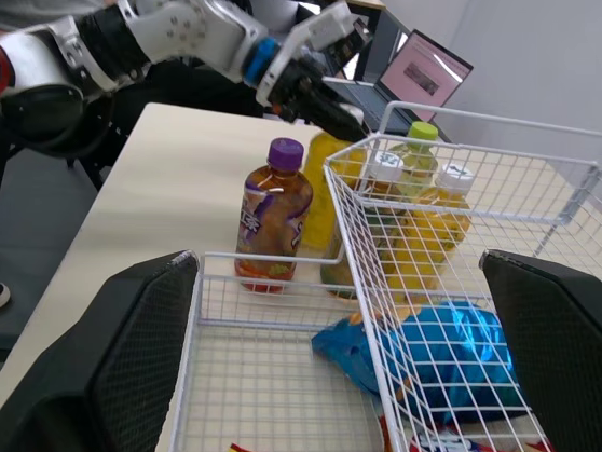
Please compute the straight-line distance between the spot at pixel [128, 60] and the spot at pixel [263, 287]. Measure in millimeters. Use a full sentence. The segment joining the spot at pixel [128, 60] and the spot at pixel [263, 287] has a length of 237 mm.
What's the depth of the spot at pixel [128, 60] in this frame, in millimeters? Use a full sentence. Relative to the camera, the spot at pixel [128, 60] sits at a depth of 365 mm.
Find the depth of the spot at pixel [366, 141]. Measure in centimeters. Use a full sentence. Along the camera's viewing axis, the spot at pixel [366, 141] is 28.6 cm out.
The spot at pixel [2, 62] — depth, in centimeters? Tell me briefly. The depth of the spot at pixel [2, 62] is 31.5 cm.
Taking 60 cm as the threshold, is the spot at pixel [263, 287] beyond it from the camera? nope
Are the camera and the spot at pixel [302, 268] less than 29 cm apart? nope
